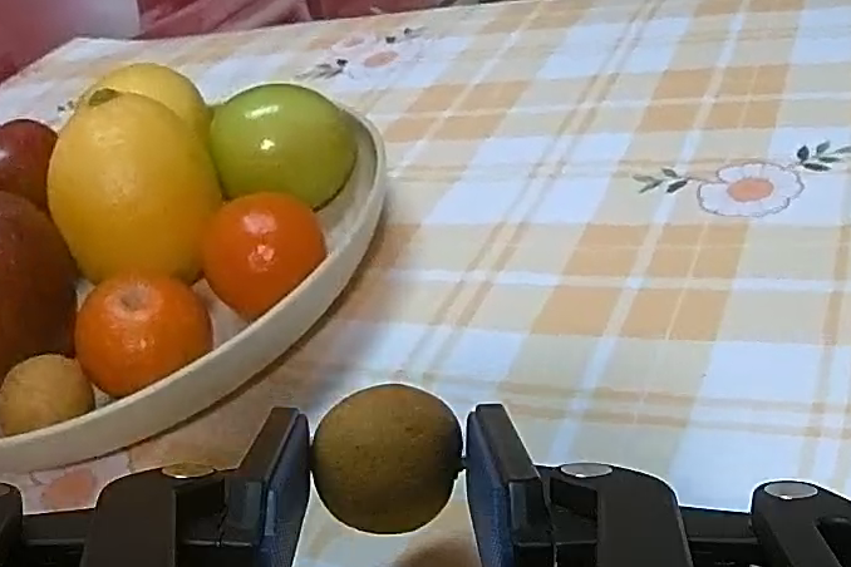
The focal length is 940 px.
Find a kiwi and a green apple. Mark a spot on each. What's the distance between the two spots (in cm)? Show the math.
Kiwi: pixel (384, 444), depth ≈ 13.9 cm
Green apple: pixel (274, 139), depth ≈ 30.1 cm
Offset across the image ≈ 6.8 cm
Depth offset = 30.1 - 13.9 = 16.2 cm
Distance = √(offset across the image² + depth offset²) = √(6.8² + 16.2²) = 17.6 cm
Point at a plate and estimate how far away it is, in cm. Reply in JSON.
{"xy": [85, 433], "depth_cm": 22.0}
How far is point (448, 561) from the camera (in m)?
0.18
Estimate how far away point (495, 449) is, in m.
0.12
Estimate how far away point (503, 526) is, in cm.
10.6
